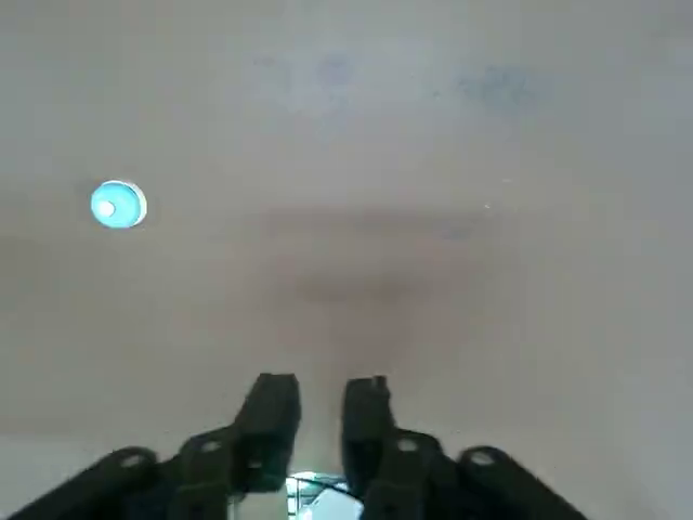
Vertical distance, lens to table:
55.3 cm.
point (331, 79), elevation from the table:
0.0 cm.
